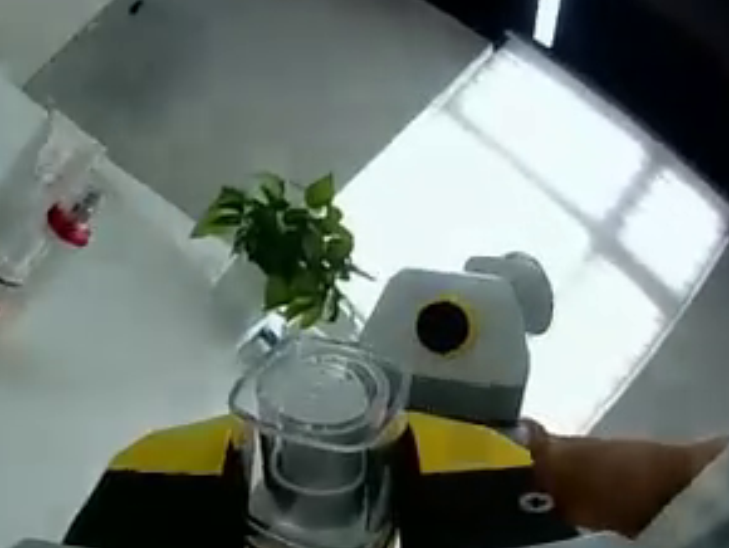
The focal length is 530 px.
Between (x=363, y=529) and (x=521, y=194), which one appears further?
(x=521, y=194)

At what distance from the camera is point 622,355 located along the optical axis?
2.398 m

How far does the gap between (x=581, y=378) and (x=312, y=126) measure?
1926mm

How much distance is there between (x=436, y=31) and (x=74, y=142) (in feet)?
9.705

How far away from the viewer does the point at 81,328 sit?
508 millimetres

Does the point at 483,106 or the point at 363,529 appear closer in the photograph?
the point at 363,529

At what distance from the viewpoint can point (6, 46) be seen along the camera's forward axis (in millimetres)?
2115

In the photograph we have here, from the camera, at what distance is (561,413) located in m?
2.385

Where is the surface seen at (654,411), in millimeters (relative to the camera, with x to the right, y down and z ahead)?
(1427, 729, 2295)

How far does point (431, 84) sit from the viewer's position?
9.185ft

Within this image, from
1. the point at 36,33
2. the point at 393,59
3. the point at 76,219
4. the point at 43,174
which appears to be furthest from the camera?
the point at 393,59

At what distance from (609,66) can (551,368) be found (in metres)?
1.675

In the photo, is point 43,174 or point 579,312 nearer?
point 43,174

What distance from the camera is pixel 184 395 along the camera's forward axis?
0.612 m

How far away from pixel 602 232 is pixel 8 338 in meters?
2.653

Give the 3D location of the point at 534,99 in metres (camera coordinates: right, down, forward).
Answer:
(0.959, -0.930, 2.729)

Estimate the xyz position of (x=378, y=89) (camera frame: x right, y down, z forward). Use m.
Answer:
(0.087, -1.017, 2.825)

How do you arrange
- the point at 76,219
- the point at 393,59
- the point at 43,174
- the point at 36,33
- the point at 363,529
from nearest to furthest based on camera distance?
the point at 363,529 < the point at 43,174 < the point at 76,219 < the point at 36,33 < the point at 393,59

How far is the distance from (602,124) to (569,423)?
157.8 cm

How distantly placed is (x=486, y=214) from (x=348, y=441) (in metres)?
2.633

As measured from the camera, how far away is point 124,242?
883 millimetres

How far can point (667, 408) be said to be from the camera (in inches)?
89.99

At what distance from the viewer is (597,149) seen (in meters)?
2.626
